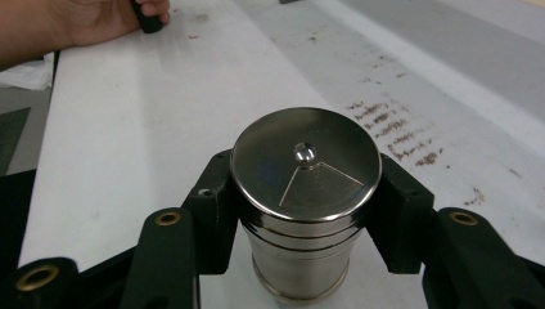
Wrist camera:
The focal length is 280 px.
Measure the width of the silver metal canister from the image. Tell me briefly.
About 36 millimetres.

I need the length of the silver metal canister. Tell me briefly.
Roughly 70 millimetres.

What is the distance between the camera and the silver metal canister? Tell me briefly.
Around 79 millimetres.

